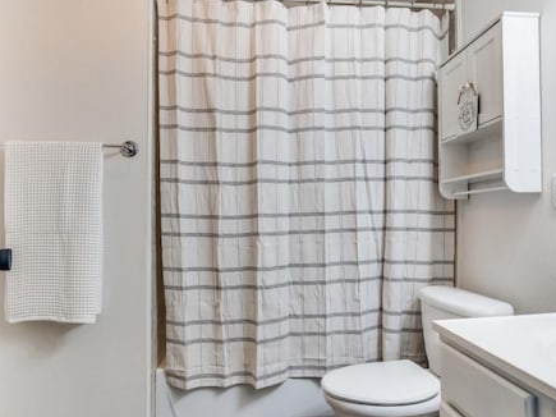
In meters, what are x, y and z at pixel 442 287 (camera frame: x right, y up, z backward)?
(0.77, -0.36, -1.87)

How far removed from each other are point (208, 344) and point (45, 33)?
1.49 metres

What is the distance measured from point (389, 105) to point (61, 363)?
1.81m

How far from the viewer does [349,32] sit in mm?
1932

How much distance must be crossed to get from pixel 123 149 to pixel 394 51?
4.23 ft

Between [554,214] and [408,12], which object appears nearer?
[554,214]

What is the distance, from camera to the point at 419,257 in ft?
6.32

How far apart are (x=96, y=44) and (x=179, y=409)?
1.64 metres

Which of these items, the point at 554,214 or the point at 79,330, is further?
the point at 79,330

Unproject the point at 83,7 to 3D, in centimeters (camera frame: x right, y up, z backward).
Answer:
(-81, 84, -180)

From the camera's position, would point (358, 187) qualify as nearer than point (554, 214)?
No

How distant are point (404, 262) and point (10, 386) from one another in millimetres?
1760

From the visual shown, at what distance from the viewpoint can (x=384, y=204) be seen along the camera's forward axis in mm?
1942

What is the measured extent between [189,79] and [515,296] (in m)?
1.62

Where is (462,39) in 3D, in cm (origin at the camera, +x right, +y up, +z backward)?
(87, 80, -191)

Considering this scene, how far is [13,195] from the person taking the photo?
170 cm

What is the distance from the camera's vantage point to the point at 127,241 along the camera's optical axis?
70.9 inches

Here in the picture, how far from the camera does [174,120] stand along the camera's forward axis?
1883mm

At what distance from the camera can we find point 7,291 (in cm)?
170

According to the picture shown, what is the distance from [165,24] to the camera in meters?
1.90

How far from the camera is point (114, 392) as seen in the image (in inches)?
70.1
